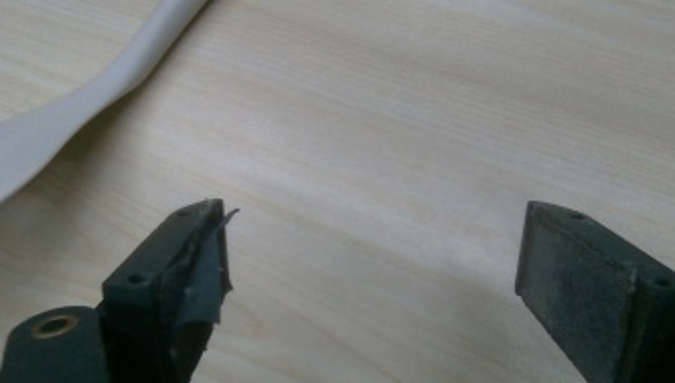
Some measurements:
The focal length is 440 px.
Q1. please estimate depth for the point at x=215, y=71
In cm, please.
A1. 16.0

Q2. Would you say the point at x=242, y=126 lies more than 10 cm from where the camera is? Write 1 for yes and 0 for no.
A2. 1

Q3. How far back is the point at x=80, y=144 relative to the point at x=661, y=258, as seen by the camera? In cm, please.
A3. 2.8

Q4. Depth check: is the point at x=457, y=17 in front of the point at x=278, y=361 from the camera's point of view? Write 1 for yes and 0 for no.
A4. 0

Q5. Could you estimate how far the point at x=319, y=98 is from the camera? In cm, please.
A5. 15.3

